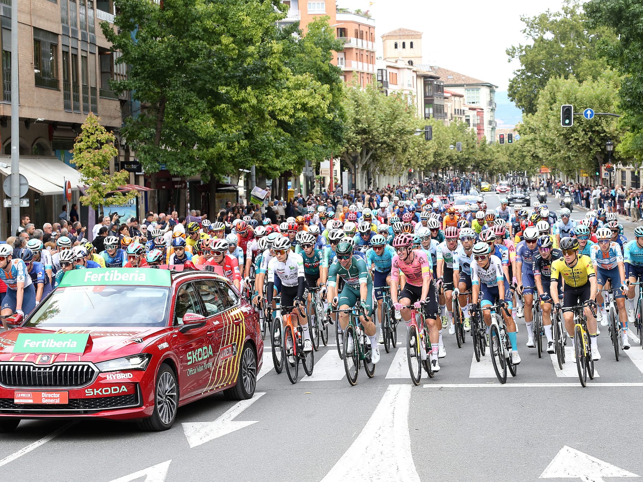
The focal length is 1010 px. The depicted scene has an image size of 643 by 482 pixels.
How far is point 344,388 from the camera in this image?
12606 mm

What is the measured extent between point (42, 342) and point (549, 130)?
72735 millimetres

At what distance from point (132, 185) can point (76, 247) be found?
2464 cm

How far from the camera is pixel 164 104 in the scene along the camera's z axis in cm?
3843

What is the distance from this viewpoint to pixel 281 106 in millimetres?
41413

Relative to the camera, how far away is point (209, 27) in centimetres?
3636

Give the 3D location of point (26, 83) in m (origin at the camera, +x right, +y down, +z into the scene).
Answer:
(-9.81, -5.23, 33.66)

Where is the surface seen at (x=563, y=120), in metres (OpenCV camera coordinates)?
(11.09, -5.52, 45.89)

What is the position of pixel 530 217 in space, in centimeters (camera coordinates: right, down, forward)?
(452, -50, 2169)

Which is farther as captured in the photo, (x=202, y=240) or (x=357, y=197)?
(x=357, y=197)

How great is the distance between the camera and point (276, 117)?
44232mm

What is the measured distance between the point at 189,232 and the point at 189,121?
16.5m

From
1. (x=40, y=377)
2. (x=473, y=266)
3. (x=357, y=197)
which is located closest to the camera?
(x=40, y=377)

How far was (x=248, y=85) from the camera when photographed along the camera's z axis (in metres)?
39.0

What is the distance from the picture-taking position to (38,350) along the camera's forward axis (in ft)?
31.6

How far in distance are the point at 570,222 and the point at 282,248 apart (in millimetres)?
8397

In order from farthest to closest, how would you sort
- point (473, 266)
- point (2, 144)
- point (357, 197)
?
point (357, 197)
point (2, 144)
point (473, 266)

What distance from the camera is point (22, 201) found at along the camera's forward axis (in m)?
23.7

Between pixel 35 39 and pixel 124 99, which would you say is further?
pixel 124 99

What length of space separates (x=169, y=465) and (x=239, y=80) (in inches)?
1226

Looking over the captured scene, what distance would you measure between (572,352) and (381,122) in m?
64.1

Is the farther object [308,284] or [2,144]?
[2,144]

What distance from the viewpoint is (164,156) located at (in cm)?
3652
